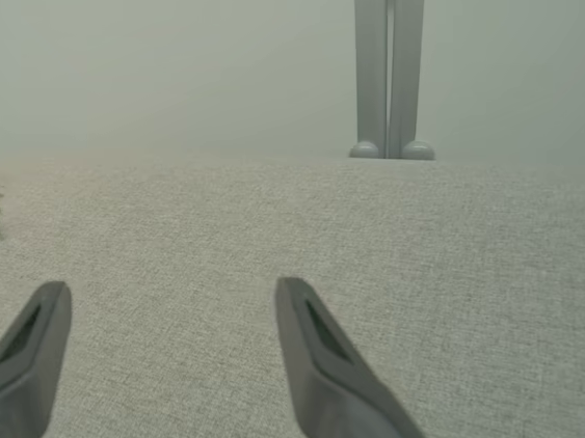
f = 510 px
Along the camera's viewing axis, the spot at pixel (176, 269) is 12.0 inches out.
With the spot at pixel (384, 147) set to zero depth, the spot at pixel (35, 145) sits at 6.5 inches.
As for the spot at pixel (396, 139) and the spot at pixel (6, 88), the farther away is the spot at pixel (6, 88).
The 3D distance between the spot at pixel (28, 279) and the spot at pixel (6, 88) comes to 28.8 inches.
